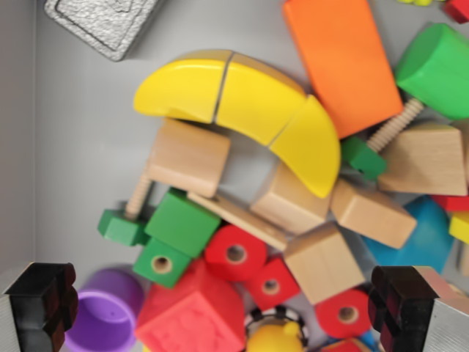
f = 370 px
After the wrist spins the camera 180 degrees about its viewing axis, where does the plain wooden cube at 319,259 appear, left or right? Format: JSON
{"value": "left"}
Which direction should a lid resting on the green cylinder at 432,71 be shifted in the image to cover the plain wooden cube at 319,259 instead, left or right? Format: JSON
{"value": "left"}
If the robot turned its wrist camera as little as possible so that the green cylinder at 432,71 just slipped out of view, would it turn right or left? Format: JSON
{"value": "left"}
